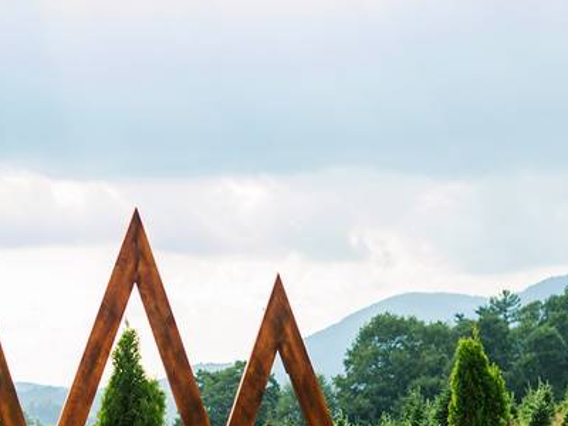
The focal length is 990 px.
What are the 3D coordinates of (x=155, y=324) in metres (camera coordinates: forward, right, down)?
(11.30, -1.48, 1.29)

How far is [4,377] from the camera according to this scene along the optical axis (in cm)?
1122

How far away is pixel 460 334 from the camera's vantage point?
82.0m

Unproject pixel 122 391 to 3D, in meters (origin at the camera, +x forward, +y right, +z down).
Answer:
(13.81, -2.29, 2.55)

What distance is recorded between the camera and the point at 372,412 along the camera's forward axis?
251 ft

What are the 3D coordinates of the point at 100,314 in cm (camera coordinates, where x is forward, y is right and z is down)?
(1109, -210, 116)

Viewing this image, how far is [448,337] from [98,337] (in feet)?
237

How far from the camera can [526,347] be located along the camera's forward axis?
8044 centimetres

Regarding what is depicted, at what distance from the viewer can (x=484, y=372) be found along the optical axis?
1467cm

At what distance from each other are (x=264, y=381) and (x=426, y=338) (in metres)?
69.2

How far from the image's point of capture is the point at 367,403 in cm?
7687

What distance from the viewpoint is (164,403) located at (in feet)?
45.8

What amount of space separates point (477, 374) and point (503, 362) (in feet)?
226

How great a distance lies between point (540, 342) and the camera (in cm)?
7887

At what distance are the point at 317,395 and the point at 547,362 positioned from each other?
7052cm

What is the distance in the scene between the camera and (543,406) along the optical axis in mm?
39962
